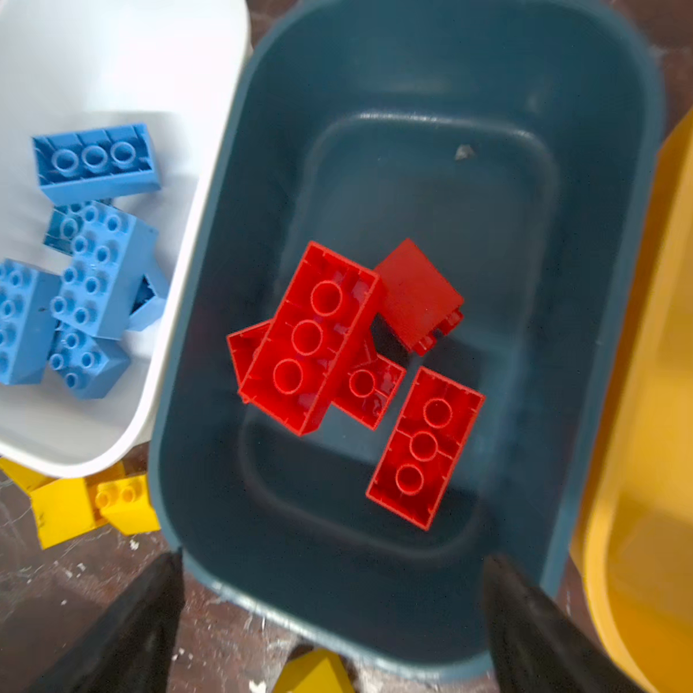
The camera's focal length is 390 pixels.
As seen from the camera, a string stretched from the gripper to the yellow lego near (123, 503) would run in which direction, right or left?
left

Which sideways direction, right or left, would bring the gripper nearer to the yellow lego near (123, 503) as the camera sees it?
left

